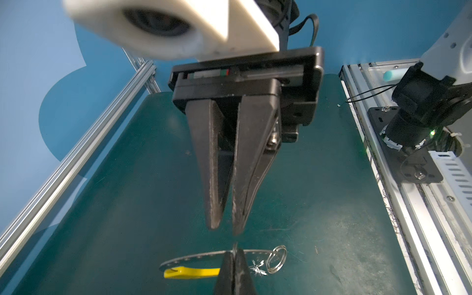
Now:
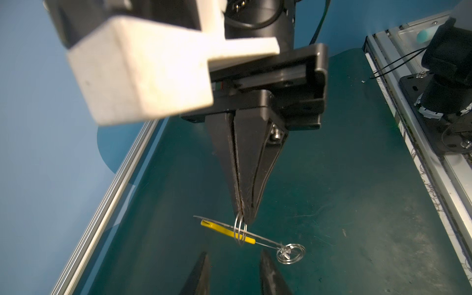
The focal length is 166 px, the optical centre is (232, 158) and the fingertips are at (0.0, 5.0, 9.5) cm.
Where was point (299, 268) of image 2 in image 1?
[270, 286]
